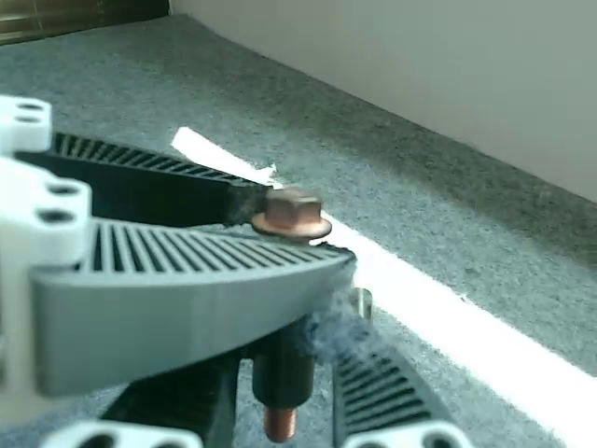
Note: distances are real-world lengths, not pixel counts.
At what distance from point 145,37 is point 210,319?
64.9cm

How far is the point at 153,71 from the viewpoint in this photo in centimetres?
52.7

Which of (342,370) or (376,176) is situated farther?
(376,176)

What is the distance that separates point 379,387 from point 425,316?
0.678ft

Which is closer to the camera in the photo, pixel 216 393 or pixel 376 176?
pixel 216 393

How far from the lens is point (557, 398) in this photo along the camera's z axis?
0.813 feet

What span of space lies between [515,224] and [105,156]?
0.350 m

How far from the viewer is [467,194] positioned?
0.395 m

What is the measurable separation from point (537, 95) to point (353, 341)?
0.389m

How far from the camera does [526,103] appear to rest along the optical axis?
40.7 centimetres

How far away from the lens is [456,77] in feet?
1.437

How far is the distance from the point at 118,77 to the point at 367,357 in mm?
514

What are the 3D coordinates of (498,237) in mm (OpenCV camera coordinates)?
(158, 11, 353)

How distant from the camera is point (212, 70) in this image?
0.547m

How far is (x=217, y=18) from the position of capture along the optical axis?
0.626 m

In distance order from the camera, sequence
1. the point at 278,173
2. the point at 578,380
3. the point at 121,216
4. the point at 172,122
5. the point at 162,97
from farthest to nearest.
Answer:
1. the point at 162,97
2. the point at 172,122
3. the point at 278,173
4. the point at 578,380
5. the point at 121,216

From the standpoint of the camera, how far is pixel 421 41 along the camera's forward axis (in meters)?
0.444

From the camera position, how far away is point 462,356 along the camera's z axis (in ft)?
0.862

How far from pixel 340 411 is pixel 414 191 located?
12.90 inches

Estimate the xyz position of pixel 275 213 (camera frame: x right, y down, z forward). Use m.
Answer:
(-0.010, -0.003, 0.124)

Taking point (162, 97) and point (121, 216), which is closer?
point (121, 216)

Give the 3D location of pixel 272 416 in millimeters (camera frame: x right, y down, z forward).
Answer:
(-11, 57, 125)

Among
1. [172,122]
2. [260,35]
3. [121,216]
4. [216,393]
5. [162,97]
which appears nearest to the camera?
[216,393]
